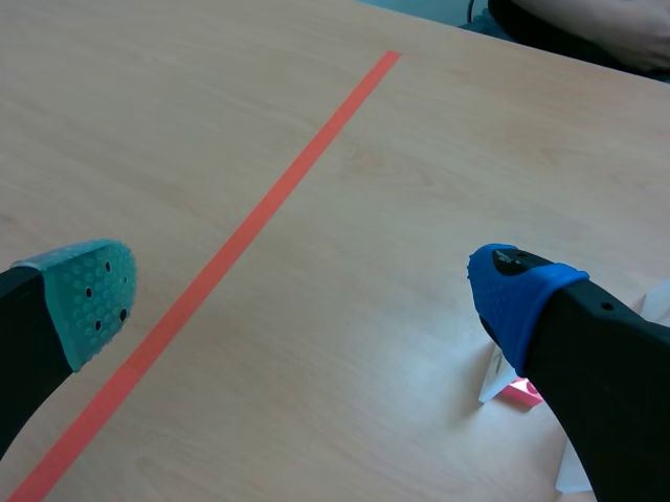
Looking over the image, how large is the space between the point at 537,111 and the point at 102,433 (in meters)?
0.537

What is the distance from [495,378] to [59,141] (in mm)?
498

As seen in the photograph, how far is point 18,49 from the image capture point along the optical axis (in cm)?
54.0

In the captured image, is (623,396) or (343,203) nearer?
(623,396)

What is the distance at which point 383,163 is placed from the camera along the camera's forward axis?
0.435 m

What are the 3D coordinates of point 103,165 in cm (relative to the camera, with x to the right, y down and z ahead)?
(-25.2, -8.8, 42.9)

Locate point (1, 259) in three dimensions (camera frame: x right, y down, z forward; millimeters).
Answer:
(-310, 10, 368)

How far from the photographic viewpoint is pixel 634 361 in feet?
0.210

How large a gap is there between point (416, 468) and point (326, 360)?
0.100 metres

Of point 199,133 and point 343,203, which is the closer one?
point 343,203

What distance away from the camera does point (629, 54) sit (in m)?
0.640

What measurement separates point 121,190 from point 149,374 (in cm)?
19.7

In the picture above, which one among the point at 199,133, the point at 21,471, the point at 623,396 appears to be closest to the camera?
the point at 623,396

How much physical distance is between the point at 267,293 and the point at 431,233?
0.162 meters

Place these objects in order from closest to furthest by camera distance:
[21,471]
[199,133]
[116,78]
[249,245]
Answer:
[21,471]
[249,245]
[199,133]
[116,78]

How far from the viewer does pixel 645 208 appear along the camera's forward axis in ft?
1.339

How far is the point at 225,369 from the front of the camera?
31.8 cm

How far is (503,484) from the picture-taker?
28.3cm

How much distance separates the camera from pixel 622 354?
0.066 m

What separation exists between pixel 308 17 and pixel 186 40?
6.79 inches

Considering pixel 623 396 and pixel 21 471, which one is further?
pixel 21 471

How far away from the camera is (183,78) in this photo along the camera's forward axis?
0.506 m

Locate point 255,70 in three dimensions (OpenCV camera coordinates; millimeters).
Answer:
(-108, -226, 515)
